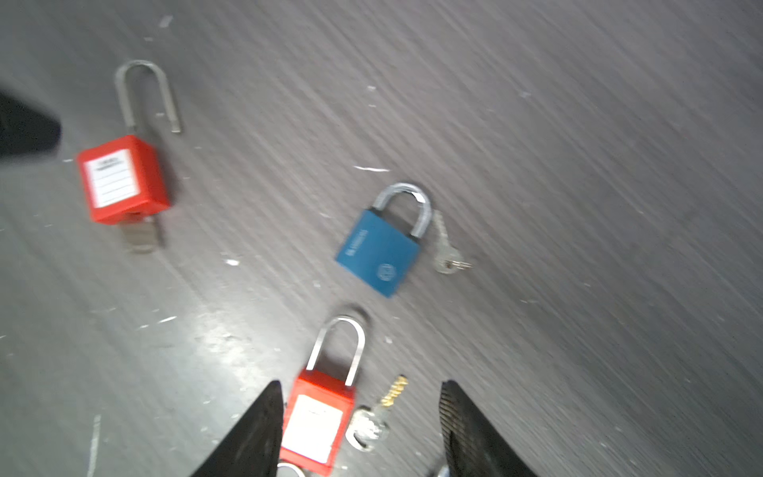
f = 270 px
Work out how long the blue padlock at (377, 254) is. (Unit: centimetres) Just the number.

7.1

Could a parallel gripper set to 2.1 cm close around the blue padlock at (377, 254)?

no

